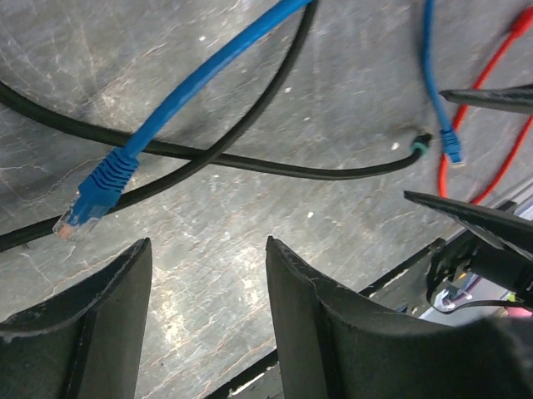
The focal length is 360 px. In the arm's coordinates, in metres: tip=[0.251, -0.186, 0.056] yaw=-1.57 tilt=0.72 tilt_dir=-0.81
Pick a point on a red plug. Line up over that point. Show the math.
Red plug: pixel (525, 20)
Where the gripper would land: (159, 205)
Gap right in the picture ≈ 0.355 m
Gap up in the picture ≈ 0.097 m
Picture right, in the arm's axes = (cos(yaw), sin(yaw)) = (cos(-1.57), sin(-1.57)) = (0.001, -1.000)
Picture up, in the arm's axes = (-sin(yaw), cos(yaw)) = (1.000, 0.001)
Move = gap right * picture right + gap up * picture up = 0.355 * (0.001, -1.000) + 0.097 * (1.000, 0.001) = (0.097, -0.355) m
Target = tip + move = (0.251, -0.186) + (0.097, -0.355) = (0.348, -0.541) m
Distance to move = sqrt(0.097^2 + (-0.355)^2) = 0.368 m
Lined up already (within 0.02 m)? 0.368 >= 0.02, so no
